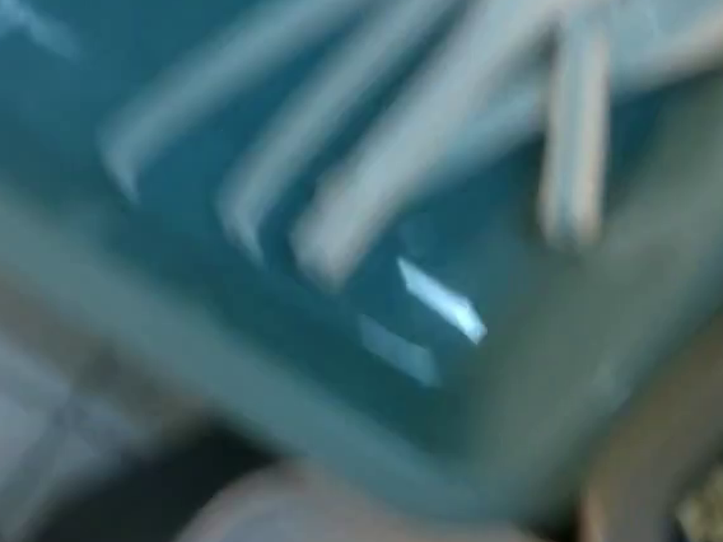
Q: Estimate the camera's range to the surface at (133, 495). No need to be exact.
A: About 29cm.
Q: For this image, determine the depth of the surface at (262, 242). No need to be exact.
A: About 30cm.
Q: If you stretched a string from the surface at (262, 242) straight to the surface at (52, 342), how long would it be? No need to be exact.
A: About 6cm.
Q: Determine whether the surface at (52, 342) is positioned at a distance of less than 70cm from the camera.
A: Yes.
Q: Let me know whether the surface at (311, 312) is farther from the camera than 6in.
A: Yes.
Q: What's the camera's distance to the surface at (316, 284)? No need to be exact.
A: About 30cm.
